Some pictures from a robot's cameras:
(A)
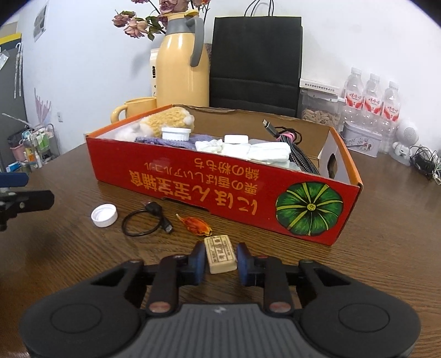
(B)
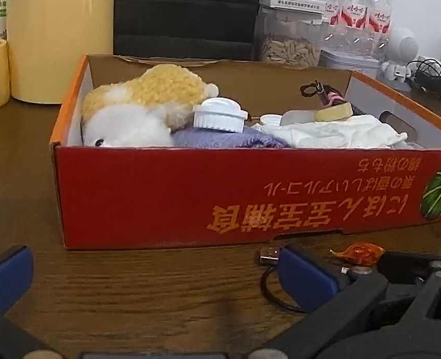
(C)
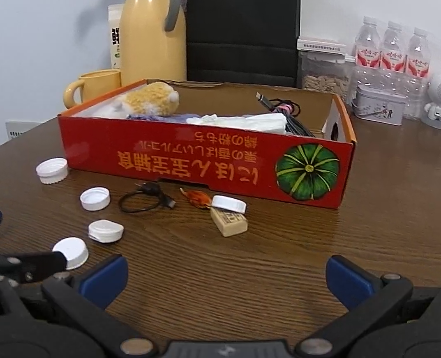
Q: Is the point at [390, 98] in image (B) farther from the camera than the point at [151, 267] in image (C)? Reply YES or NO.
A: YES
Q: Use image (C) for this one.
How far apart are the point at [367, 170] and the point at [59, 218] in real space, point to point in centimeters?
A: 36.4
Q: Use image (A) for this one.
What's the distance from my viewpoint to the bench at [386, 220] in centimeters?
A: 21.2
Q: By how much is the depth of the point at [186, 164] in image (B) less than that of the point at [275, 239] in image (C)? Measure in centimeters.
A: 4.4
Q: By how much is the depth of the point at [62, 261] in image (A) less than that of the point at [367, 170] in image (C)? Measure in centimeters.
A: 21.7
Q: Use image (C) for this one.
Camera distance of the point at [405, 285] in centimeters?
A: 7.6
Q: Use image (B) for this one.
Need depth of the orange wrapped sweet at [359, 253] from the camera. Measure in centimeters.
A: 24.1
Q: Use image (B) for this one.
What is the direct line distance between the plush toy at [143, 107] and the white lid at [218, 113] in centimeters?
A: 5.4
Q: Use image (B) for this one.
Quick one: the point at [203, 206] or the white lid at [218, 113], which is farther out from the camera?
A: white lid at [218, 113]
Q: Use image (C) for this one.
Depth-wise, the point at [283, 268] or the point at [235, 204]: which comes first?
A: point at [283, 268]
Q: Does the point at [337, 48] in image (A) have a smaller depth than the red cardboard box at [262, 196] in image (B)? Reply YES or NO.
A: NO
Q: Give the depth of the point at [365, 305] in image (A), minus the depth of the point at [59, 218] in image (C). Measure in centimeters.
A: -21.8
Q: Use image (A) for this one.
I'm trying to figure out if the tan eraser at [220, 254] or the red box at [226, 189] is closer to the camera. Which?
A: tan eraser
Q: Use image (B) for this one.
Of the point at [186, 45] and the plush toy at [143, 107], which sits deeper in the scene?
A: point at [186, 45]
